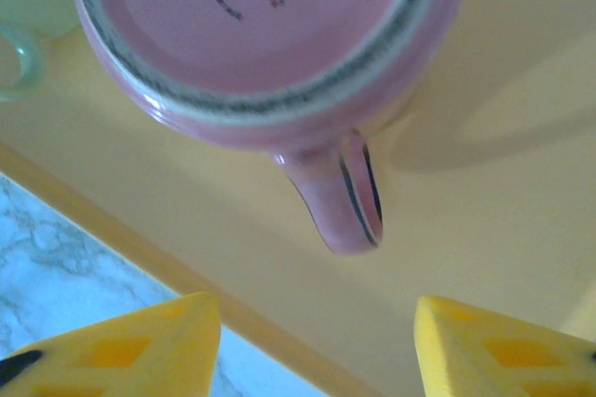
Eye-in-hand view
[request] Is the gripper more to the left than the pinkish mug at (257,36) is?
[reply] no
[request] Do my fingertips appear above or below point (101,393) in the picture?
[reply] The fingertips appear above point (101,393) in the picture.
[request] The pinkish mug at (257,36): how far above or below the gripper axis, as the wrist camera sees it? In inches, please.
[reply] That's 2.5 inches up, gripper frame.
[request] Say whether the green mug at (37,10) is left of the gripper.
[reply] yes
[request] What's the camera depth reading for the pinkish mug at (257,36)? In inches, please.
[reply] About 3.1 inches.
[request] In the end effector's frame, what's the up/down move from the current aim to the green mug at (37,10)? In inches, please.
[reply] Shift 2.4 inches up to line up.
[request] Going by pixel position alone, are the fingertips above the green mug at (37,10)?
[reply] No.
